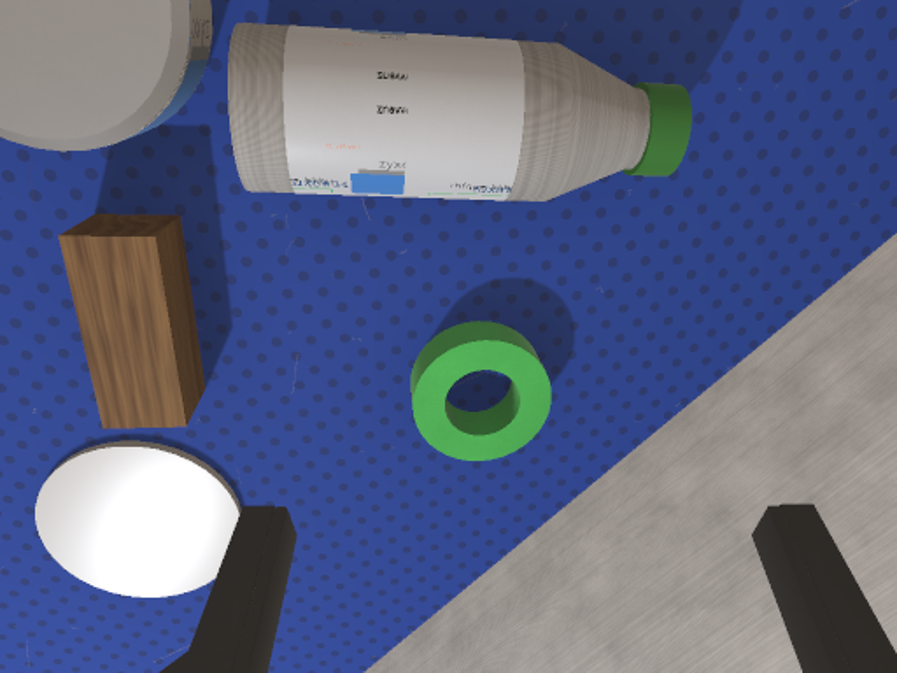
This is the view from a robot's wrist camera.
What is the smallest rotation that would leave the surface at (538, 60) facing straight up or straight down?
54 degrees

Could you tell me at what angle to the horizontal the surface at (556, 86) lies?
32 degrees

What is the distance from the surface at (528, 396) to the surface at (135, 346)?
15.2 centimetres

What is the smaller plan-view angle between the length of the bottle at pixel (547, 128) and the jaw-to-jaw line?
5 degrees

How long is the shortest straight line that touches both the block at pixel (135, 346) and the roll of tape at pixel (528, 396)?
8.7 centimetres

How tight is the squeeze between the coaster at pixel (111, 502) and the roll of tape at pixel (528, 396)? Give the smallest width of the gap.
9.5 centimetres

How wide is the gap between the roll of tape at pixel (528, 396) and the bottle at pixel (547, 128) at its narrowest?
5.8 centimetres

